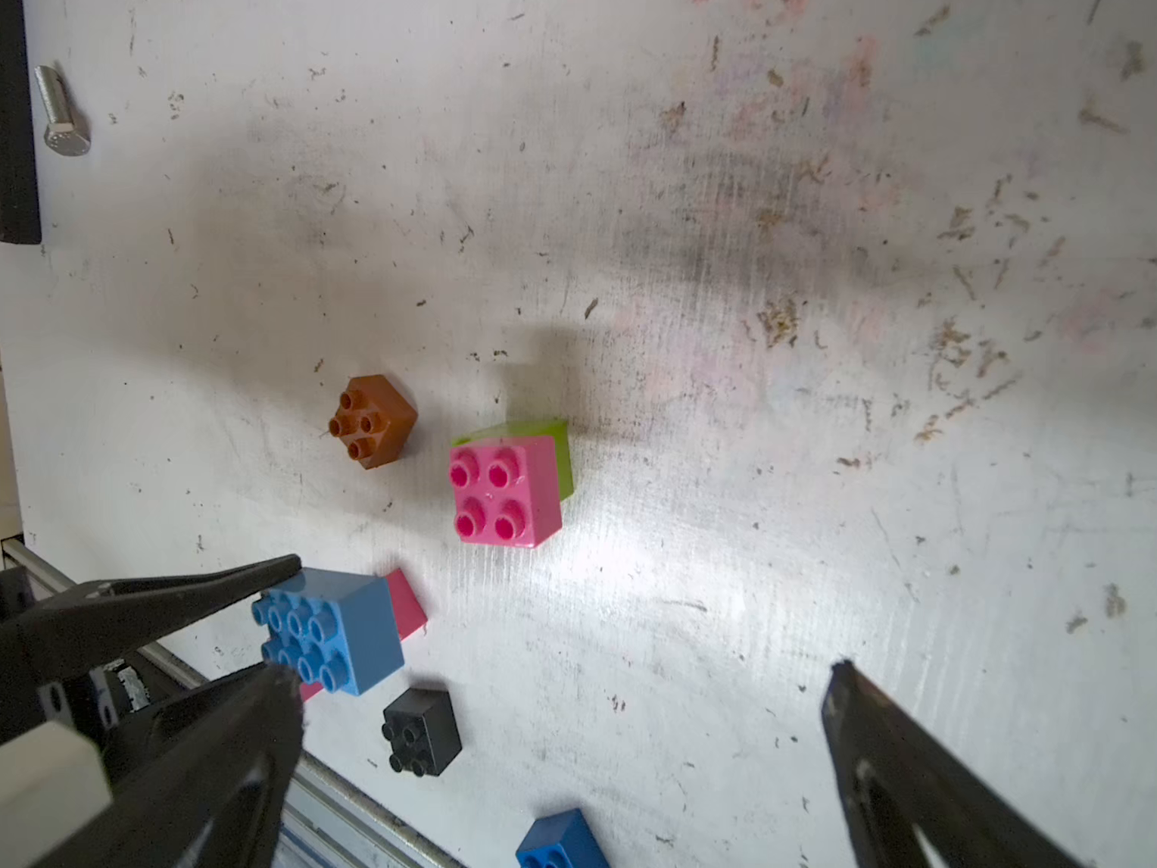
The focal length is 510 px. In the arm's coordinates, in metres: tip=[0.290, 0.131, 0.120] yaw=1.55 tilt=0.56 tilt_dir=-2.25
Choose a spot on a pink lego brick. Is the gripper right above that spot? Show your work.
Pink lego brick: pixel (500, 473)
Spot straight below the gripper: (697, 514)
Gap right in the image ~ -0.053 m
Gap up in the image ~ 0.022 m
Image right, in the arm's axes = (cos(yaw), sin(yaw)) = (cos(1.55), sin(1.55)) = (0.021, 1.000)
Image up, in the arm's axes = (-sin(yaw), cos(yaw)) = (-1.000, 0.021)
Move = gap right * image right + gap up * image up = -0.053 * (0.021, 1.000) + 0.022 * (-1.000, 0.021) = (-0.023, -0.053) m
Target = tip + move = (0.290, 0.131) + (-0.023, -0.053) = (0.267, 0.078) m
Distance to move = sqrt((-0.023)**2 + (-0.053)**2) = 0.058 m
Lined up (within 0.02 m)? 0.058 >= 0.02, so no
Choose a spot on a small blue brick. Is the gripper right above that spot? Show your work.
Small blue brick: pixel (329, 618)
Spot straight below the gripper: (697, 514)
Gap right in the image ~ -0.118 m
Gap up in the image ~ -0.034 m
Image right, in the arm's axes = (cos(yaw), sin(yaw)) = (cos(1.55), sin(1.55)) = (0.021, 1.000)
Image up, in the arm's axes = (-sin(yaw), cos(yaw)) = (-1.000, 0.021)
Move = gap right * image right + gap up * image up = -0.118 * (0.021, 1.000) + (-0.034) * (-1.000, 0.021) = (0.032, -0.119) m
Target = tip + move = (0.290, 0.131) + (0.032, -0.119) = (0.322, 0.012) m
Distance to move = sqrt(0.032**2 + (-0.119)**2) = 0.123 m
Lined up (within 0.02 m)? 0.123 >= 0.02, so no
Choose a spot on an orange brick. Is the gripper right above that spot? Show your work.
Orange brick: pixel (375, 416)
Spot straight below the gripper: (697, 514)
Gap right in the image ~ -0.151 m
Gap up in the image ~ 0.027 m
Image right, in the arm's axes = (cos(yaw), sin(yaw)) = (cos(1.55), sin(1.55)) = (0.021, 1.000)
Image up, in the arm's axes = (-sin(yaw), cos(yaw)) = (-1.000, 0.021)
Move = gap right * image right + gap up * image up = -0.151 * (0.021, 1.000) + 0.027 * (-1.000, 0.021) = (-0.030, -0.150) m
Target = tip + move = (0.290, 0.131) + (-0.030, -0.150) = (0.260, -0.019) m
Distance to move = sqrt((-0.030)**2 + (-0.150)**2) = 0.153 m
Lined up (within 0.02 m)? 0.153 >= 0.02, so no
